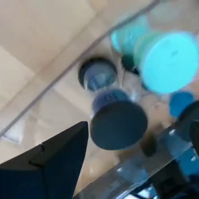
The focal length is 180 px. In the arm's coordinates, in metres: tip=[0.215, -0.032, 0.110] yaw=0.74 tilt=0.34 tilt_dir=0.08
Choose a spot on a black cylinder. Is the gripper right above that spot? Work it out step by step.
Black cylinder: at (118, 124)
Where the gripper would land: (127, 102)
Gap right in the image ≈ -0.008 m
Gap up in the image ≈ -0.017 m
Image right, in the arm's axes = (cos(yaw), sin(yaw)) = (cos(0.74), sin(0.74)) = (0.738, 0.674)
Image up, in the arm's axes = (-sin(yaw), cos(yaw)) = (-0.674, 0.738)
Move = gap right · image right + gap up · image up = -0.008 · (0.738, 0.674) + (-0.017) · (-0.674, 0.738) = (0.006, -0.018) m
Goal = tip + move = (0.215, -0.032) + (0.006, -0.018) = (0.221, -0.050) m
Length of the move = √(0.006² + (-0.018)²) = 0.019 m
Lined up (within 0.02 m)? 0.019 < 0.02, so yes
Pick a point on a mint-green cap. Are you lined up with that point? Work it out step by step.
Mint-green cap: at (167, 61)
Where the gripper would land: (127, 102)
Gap right in the image ≈ 0.025 m
Gap up in the image ≈ 0.031 m
Image right, in the arm's axes = (cos(yaw), sin(yaw)) = (cos(0.74), sin(0.74)) = (0.738, 0.674)
Image up, in the arm's axes = (-sin(yaw), cos(yaw)) = (-0.674, 0.738)
Move = gap right · image right + gap up · image up = 0.025 · (0.738, 0.674) + 0.031 · (-0.674, 0.738) = (-0.002, 0.040) m
Goal = tip + move = (0.215, -0.032) + (-0.002, 0.040) = (0.213, 0.008) m
Length of the move = √((-0.002)² + 0.040²) = 0.040 m
Lined up (within 0.02 m)? 0.040 ≥ 0.02, so no
